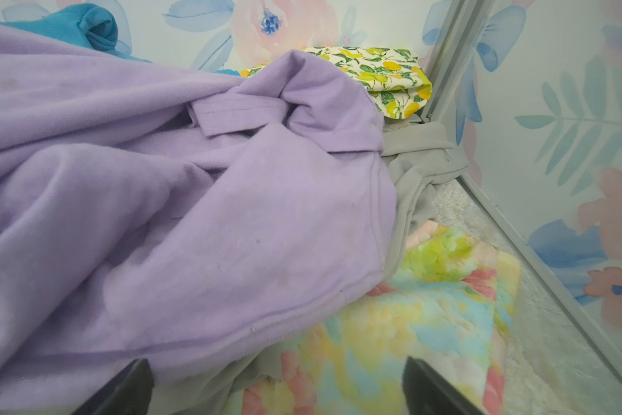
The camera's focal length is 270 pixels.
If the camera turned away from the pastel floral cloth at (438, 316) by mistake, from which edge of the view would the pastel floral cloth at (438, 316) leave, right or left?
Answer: right
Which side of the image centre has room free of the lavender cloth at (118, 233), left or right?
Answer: right
